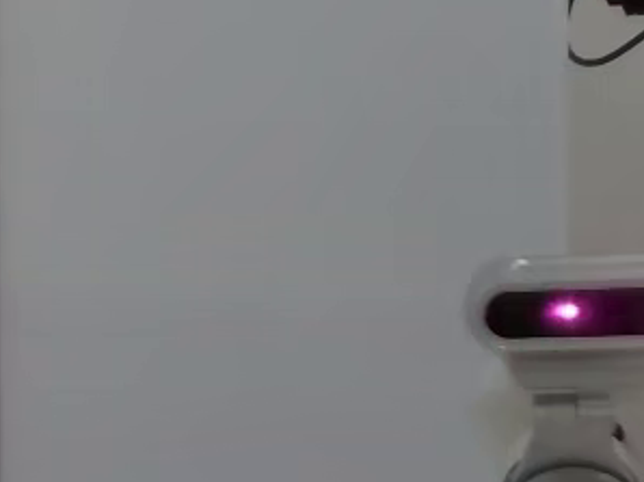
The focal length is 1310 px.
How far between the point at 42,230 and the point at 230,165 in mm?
143

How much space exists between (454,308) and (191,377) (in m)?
0.186

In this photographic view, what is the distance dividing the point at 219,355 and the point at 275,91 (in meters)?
0.184

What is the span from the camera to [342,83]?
35.29 inches

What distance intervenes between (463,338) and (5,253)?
0.328 m

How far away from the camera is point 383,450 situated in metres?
0.873

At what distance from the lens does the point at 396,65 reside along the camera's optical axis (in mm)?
892

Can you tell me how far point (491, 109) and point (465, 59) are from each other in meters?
0.038

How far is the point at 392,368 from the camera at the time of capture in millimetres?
877

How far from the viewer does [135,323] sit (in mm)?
908

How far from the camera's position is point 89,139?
92.4 centimetres

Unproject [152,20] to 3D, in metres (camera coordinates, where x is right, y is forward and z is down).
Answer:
(-0.118, 0.922, -0.152)

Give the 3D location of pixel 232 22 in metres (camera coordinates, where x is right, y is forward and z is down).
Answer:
(-0.062, 0.912, -0.149)

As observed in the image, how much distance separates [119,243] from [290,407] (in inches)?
6.54

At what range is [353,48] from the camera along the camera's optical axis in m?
0.897

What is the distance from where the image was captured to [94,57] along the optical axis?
0.927m

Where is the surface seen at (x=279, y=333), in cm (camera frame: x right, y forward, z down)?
(-2.9, 89.0, 6.3)

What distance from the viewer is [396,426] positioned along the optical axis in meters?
0.873
